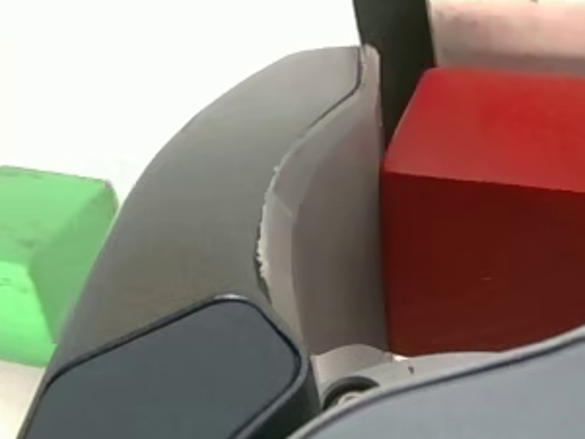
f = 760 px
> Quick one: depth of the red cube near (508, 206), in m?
Approximately 0.112 m
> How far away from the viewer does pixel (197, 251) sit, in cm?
Approximately 8.2 cm
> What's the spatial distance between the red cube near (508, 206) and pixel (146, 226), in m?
Approximately 0.054 m
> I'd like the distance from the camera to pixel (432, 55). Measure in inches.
Approximately 6.7 in
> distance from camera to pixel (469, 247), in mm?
Approximately 117 mm
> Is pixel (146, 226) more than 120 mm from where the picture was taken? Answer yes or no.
No
